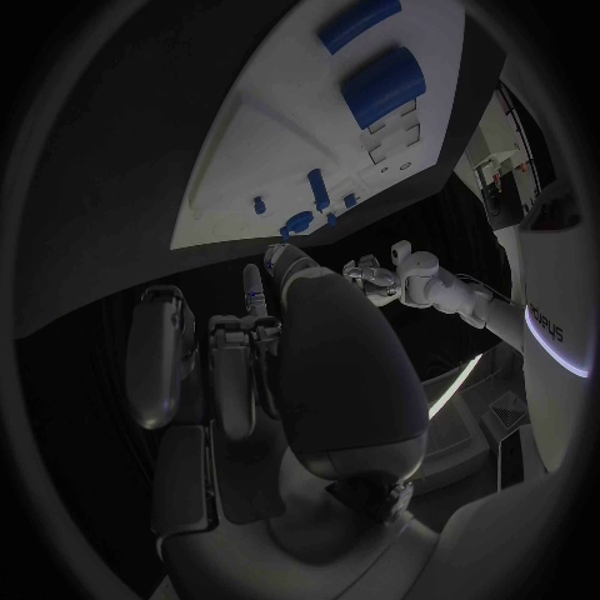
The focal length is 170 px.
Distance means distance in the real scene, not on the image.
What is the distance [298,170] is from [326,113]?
6.2 cm

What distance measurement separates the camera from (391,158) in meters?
0.203

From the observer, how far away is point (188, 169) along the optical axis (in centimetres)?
12.5

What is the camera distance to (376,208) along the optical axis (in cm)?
49.7

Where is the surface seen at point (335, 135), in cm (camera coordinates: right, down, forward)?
(4.5, -14.5, 15.0)

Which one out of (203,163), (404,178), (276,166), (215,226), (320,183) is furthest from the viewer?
(404,178)

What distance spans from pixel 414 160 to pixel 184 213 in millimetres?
378

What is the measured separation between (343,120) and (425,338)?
4.283 feet

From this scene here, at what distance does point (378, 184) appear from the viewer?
30.0 cm

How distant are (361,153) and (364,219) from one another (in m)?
0.446

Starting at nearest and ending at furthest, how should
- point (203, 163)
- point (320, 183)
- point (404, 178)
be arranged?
point (203, 163), point (320, 183), point (404, 178)

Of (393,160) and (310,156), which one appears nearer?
(310,156)

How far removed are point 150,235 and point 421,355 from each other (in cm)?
145.7

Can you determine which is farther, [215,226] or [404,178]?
[404,178]

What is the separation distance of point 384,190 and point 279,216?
0.284 metres

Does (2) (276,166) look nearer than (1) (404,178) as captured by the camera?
Yes

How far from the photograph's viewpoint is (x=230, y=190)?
0.153 m

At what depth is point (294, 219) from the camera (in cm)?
33.0

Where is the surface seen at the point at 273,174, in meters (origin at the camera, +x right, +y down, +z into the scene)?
(-0.023, -0.106, 0.160)

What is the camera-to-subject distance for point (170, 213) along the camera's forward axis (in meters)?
0.162

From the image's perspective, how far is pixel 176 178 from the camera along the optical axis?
0.414 ft

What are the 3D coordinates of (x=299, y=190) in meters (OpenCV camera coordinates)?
(0.006, -0.121, 0.217)

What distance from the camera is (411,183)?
35.2cm
